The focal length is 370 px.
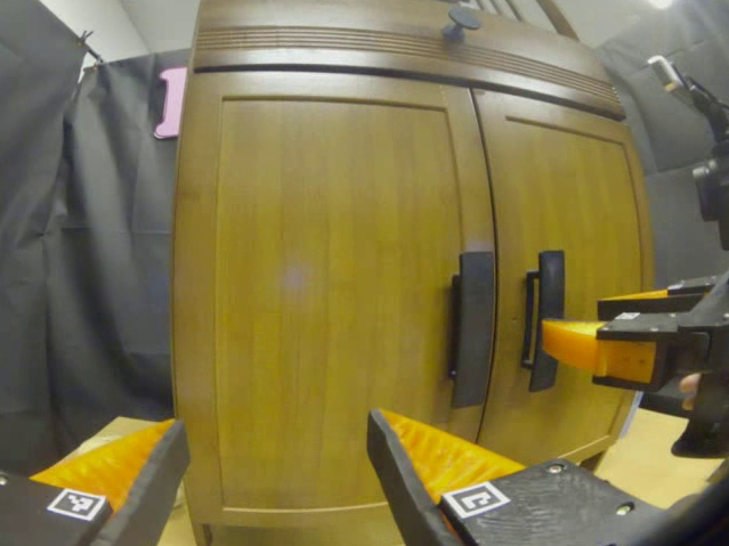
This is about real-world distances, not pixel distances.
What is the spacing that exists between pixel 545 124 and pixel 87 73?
1.398 metres

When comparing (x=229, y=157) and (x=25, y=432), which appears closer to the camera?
(x=229, y=157)

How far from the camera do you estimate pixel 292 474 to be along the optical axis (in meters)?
0.260

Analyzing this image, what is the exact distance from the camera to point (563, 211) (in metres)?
0.297

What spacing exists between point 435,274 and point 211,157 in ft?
0.618

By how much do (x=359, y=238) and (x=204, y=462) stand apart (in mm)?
238

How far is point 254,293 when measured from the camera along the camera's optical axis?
239 millimetres

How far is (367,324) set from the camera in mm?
260

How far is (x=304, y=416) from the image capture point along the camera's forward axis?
0.840 feet

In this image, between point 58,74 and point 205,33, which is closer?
point 205,33

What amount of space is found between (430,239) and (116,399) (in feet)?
3.094

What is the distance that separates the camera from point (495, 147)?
10.95 inches

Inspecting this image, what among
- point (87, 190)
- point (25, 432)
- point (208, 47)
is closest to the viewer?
point (208, 47)

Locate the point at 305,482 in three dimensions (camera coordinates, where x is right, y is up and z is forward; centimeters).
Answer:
(-3.5, -20.5, 26.3)

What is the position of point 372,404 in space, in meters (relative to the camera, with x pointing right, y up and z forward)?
(0.011, -0.114, 0.267)

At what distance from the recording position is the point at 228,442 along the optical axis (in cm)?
24.6

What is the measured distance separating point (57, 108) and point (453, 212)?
1246 millimetres

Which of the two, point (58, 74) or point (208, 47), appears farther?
point (58, 74)

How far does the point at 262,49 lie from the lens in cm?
23.4

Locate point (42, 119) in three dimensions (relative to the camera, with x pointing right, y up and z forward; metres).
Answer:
(-0.931, 0.519, 0.676)

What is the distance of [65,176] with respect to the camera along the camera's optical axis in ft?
2.470

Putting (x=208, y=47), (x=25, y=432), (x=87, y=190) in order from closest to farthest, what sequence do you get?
(x=208, y=47) → (x=25, y=432) → (x=87, y=190)

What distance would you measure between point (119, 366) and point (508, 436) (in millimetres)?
921
